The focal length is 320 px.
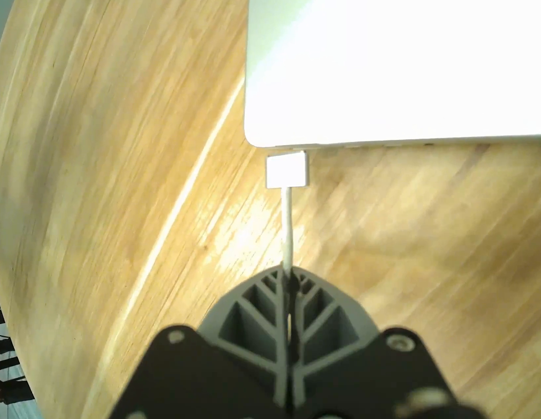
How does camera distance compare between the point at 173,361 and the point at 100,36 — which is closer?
the point at 173,361

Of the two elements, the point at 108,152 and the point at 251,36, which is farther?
the point at 108,152

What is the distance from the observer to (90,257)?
244 mm

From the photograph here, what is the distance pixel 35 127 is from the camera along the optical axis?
308mm

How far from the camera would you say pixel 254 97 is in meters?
0.133

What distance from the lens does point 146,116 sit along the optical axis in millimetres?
200

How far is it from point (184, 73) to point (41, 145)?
212 millimetres

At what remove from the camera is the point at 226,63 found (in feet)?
0.532

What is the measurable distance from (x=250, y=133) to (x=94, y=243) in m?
0.173

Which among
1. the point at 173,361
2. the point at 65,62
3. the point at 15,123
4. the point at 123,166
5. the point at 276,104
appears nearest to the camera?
the point at 173,361

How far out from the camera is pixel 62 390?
0.972 ft

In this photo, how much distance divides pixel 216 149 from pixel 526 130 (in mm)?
135

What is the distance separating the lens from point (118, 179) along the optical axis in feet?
0.719

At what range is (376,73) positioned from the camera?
105mm

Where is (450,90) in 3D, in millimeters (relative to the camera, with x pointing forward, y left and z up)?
(92, -57, 37)

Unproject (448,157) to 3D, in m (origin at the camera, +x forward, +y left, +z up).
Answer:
(0.108, -0.064, 0.018)

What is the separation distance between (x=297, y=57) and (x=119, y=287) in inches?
7.60

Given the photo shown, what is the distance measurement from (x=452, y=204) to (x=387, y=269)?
0.035 meters

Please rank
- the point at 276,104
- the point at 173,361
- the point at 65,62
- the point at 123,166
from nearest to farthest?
the point at 173,361 → the point at 276,104 → the point at 123,166 → the point at 65,62

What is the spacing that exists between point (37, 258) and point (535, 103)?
0.396 meters

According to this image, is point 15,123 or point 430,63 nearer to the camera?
point 430,63

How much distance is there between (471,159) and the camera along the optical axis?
10.4cm

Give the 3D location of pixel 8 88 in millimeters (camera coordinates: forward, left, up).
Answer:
(372, 346, 154)
